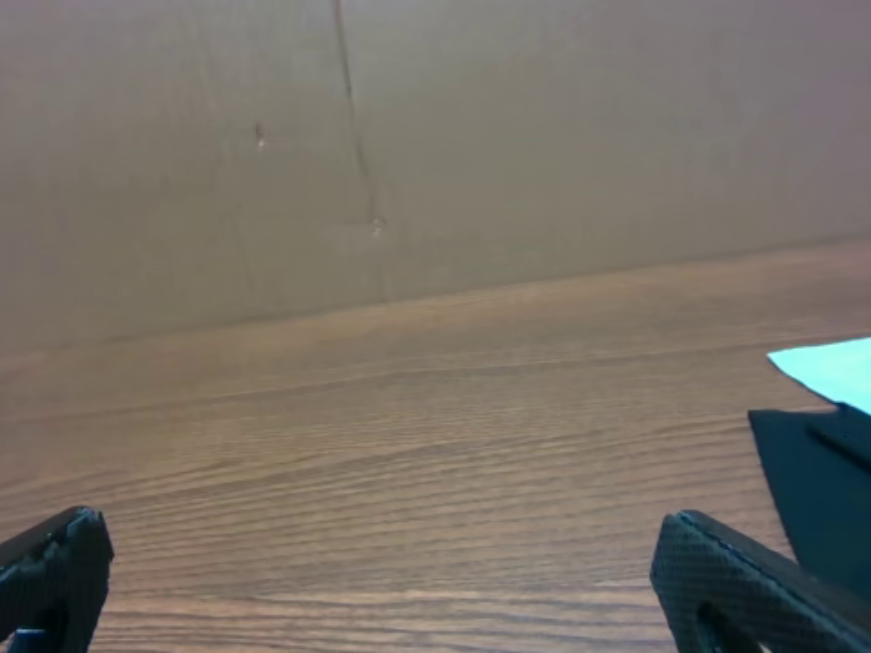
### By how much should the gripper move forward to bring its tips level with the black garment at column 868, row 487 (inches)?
6.6

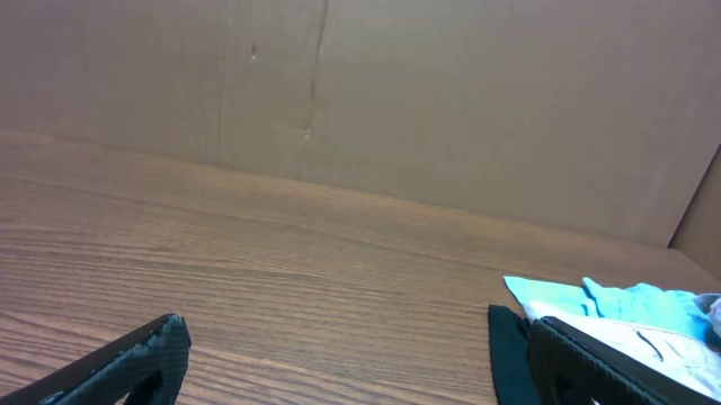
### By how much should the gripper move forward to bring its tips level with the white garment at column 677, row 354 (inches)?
7.6

